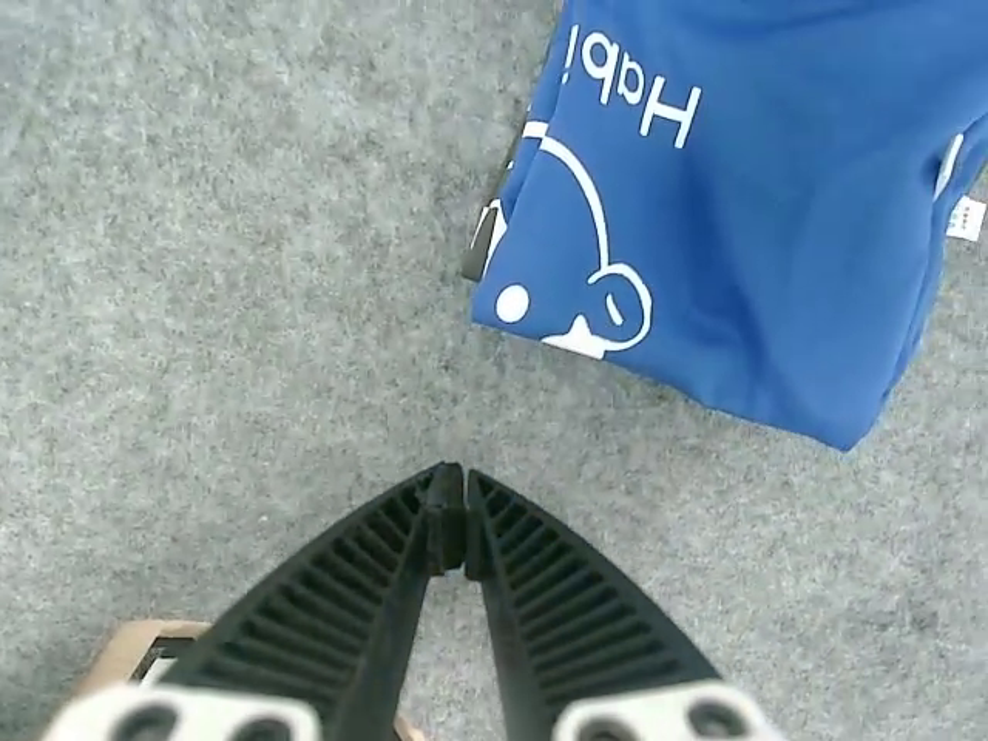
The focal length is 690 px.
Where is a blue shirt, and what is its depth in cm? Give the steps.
Location: (743, 201)
Edge pixels: (534, 90), (945, 239)
Size in pixels = sqrt((945 - 534)**2 + (239 - 90)**2) = 437 px
Physical size ~ 13.9 cm
Depth = focal length * physical size / size in pixels = 690 * 13.9 / 437 = 21.9 cm
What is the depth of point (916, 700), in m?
0.311
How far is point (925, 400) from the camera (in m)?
0.287
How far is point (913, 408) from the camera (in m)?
0.287
